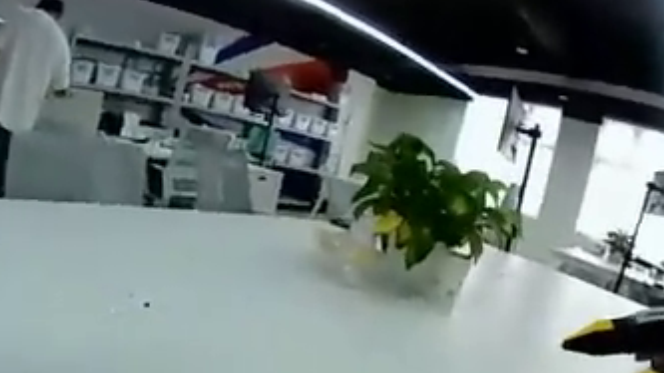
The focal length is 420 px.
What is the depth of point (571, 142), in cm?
524.3
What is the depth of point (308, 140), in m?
6.13
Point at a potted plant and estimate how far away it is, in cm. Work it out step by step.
Position in the image: (437, 212)
Edges: (374, 145), (475, 259)
Span in pixels = √((475 - 374)² + (259 - 145)²) = 152 px
Actual span ≈ 34.0 cm
Depth = focal length · actual span / span in pixels = 420 · 34.0 / 152 = 93.9 cm
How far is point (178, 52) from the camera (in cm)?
477.8
